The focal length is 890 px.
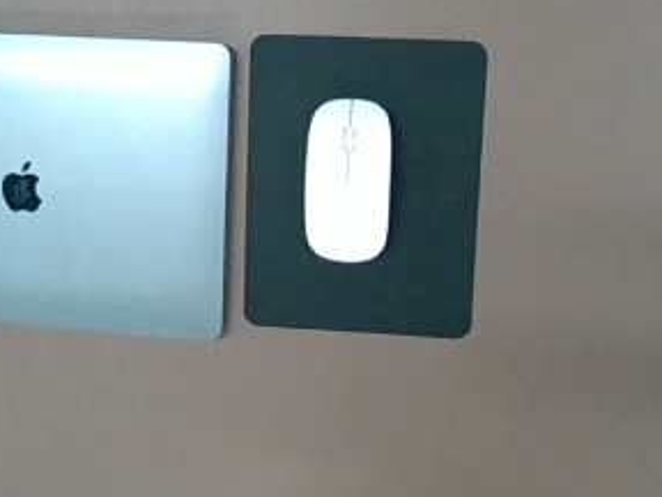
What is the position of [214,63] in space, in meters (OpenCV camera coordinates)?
(-0.080, -0.128, 0.612)

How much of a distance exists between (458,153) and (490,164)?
2.4cm

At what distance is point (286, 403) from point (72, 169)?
230 mm

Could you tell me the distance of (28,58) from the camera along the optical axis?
0.63m

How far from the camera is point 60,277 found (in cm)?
65.4

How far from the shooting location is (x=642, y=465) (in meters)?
0.64

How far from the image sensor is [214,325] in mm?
648

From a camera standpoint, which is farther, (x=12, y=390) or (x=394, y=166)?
(x=12, y=390)

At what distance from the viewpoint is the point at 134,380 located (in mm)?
669

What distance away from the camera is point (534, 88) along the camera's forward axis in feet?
1.98

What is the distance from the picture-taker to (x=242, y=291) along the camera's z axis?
2.128 ft

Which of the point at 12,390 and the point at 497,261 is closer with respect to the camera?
the point at 497,261

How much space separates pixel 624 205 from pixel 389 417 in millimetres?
225

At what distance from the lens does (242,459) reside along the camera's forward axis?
2.202ft

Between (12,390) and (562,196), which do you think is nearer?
(562,196)

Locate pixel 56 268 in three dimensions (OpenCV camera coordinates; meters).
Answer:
(-0.201, 0.014, 0.653)

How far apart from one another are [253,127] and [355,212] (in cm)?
9.3

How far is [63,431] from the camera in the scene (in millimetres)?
683

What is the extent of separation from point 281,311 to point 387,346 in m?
0.08

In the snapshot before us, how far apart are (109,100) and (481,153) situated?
0.26 metres

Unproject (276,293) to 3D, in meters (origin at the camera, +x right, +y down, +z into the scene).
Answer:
(-0.039, 0.032, 0.646)
